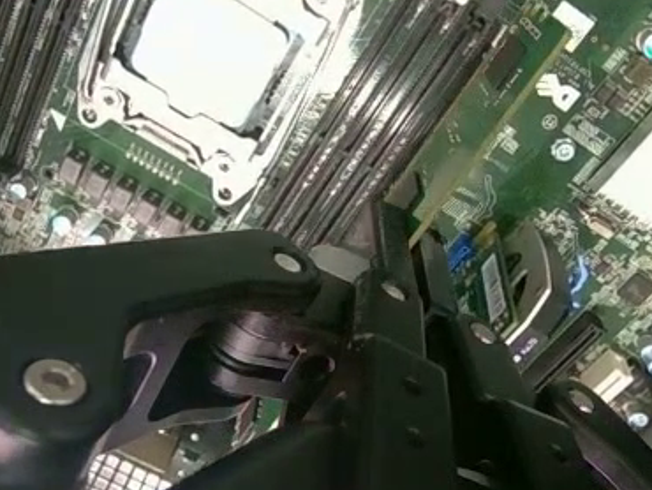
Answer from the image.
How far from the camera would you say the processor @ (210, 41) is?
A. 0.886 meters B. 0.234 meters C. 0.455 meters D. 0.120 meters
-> B. 0.234 meters
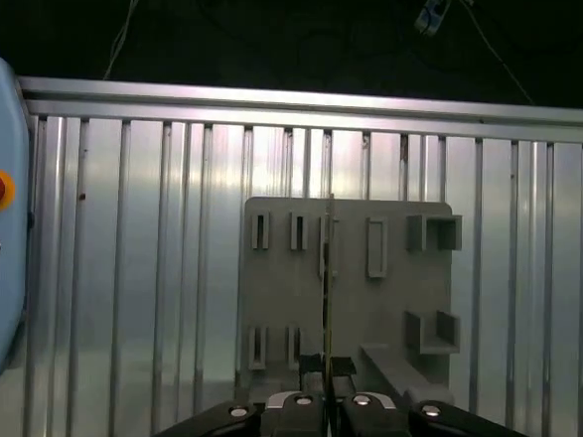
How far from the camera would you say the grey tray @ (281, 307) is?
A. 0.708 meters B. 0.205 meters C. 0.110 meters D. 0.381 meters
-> D. 0.381 meters
